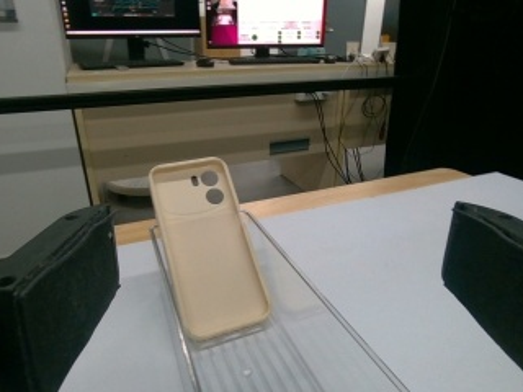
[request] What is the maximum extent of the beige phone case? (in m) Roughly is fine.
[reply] 0.17
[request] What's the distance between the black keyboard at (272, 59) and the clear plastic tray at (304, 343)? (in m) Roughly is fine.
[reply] 1.68
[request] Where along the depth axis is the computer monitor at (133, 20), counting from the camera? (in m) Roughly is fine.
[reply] 1.61
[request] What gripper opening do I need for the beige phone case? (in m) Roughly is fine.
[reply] 0.08
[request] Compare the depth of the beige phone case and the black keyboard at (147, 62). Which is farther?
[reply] black keyboard
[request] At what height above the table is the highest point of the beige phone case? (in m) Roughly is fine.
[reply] 0.11
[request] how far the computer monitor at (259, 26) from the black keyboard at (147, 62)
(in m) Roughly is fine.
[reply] 0.60
